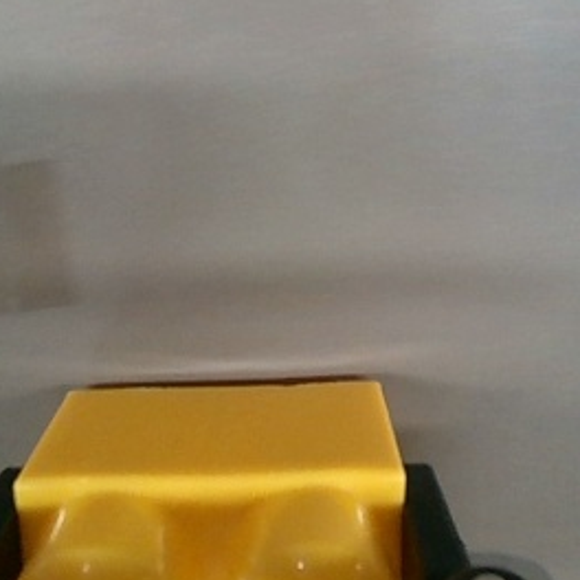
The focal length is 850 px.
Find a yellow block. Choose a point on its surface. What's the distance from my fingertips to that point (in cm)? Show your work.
Where the fingertips would meet: at (219, 502), depth ≈ 16.4 cm
Yellow block: at (194, 512), depth ≈ 13.7 cm
Forward = object depth - fingertip depth = 13.7 - 16.4 = -2.7 cm
Right of the fingertips ≈ -0.2 cm
Down from the fingertips ≈ -0.9 cm
Straight-line distance = √(forward² + right² + down²) = √((-2.7)² + (-0.2)² + (-0.9)²) = 2.9 cm
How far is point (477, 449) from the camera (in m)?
0.183
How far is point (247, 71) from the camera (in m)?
0.171
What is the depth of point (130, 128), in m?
0.171
